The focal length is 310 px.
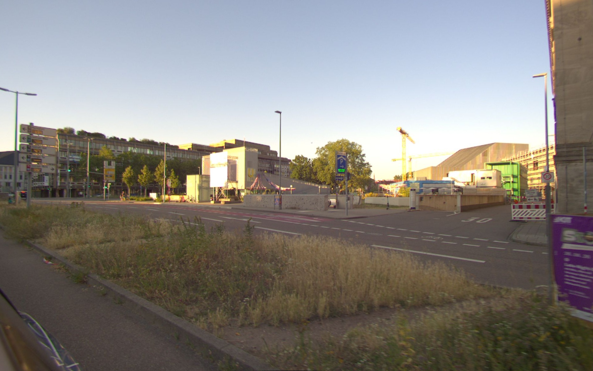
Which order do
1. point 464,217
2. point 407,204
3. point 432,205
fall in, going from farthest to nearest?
point 407,204 > point 432,205 > point 464,217

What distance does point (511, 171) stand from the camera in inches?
2627

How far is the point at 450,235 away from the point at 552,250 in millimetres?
3565

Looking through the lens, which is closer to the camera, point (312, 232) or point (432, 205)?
point (312, 232)

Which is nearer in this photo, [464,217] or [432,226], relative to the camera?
[432,226]

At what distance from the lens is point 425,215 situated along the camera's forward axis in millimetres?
22706

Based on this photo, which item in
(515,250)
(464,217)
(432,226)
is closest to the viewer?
(515,250)

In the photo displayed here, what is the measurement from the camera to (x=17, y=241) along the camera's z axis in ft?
28.5

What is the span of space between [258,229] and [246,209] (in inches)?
687

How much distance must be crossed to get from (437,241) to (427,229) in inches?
156

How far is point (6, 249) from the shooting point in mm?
7637

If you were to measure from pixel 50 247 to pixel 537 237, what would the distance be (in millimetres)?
15158

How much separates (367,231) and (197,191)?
37.6 meters

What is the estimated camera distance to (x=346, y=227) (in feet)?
48.6

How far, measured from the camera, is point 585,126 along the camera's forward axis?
11.2m

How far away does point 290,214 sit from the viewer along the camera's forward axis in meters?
23.7

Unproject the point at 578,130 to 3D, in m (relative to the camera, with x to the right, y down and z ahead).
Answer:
(10.49, -1.92, 11.28)

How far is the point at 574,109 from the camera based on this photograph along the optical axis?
37.2 feet

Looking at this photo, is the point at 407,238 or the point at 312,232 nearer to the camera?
the point at 407,238

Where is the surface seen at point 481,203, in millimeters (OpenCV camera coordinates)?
(20922, 2073, 34034)

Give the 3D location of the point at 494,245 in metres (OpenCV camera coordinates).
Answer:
(6.30, 1.85, 9.56)

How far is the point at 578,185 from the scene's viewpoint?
1123 cm

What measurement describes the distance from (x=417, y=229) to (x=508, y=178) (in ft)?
221
